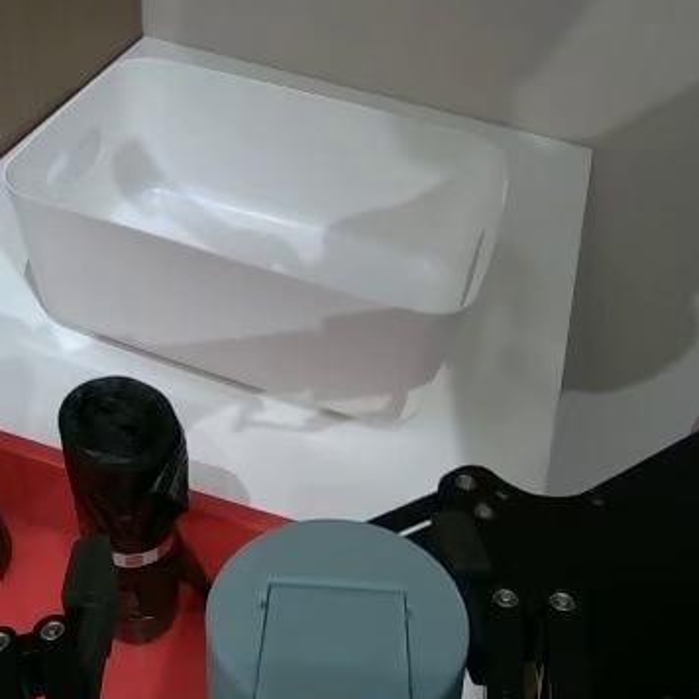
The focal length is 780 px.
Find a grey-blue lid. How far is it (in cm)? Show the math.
Pixel: (328, 611)
Endpoints: (206, 615), (466, 622)
Apparent size = √((466 - 206)² + (622 - 615)²) = 260 px
Physical size ≈ 5.1 cm
Depth = focal length × physical size / apparent size = 780 × 5.1 / 260 = 15.3 cm
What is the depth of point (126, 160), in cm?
62.0
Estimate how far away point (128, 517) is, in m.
0.292
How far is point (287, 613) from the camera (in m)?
0.152
